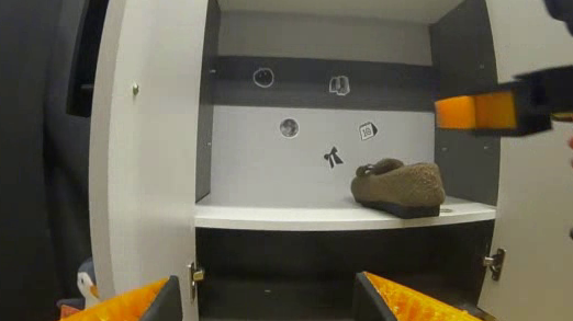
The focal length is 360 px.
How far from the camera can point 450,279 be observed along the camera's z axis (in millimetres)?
594

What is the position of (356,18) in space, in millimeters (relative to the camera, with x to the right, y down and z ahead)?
(152, -344, 683)

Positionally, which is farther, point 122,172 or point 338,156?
point 338,156

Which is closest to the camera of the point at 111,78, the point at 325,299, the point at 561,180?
the point at 111,78

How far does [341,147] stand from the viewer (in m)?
0.720

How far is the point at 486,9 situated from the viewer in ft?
1.524

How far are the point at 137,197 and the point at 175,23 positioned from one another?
0.207m

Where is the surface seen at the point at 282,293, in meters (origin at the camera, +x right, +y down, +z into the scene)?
(-0.006, 0.286, 0.621)

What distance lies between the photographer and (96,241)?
0.202 meters

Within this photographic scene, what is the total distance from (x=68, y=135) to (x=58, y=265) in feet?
1.380

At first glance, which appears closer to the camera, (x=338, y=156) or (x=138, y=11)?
(x=138, y=11)

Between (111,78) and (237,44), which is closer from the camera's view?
(111,78)

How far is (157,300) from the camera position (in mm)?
129

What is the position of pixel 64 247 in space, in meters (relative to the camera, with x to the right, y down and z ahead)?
(-0.609, 0.291, 0.809)

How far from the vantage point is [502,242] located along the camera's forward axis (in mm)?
437

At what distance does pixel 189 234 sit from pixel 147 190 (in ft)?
0.612

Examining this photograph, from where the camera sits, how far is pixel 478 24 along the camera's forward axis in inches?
19.78

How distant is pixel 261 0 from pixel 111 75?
517mm

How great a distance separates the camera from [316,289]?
63.5 cm

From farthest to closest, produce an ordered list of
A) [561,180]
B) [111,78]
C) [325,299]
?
[325,299], [561,180], [111,78]

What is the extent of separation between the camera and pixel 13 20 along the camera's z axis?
1.992 ft

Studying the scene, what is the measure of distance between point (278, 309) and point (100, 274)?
1.391ft

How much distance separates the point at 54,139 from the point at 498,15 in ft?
3.280
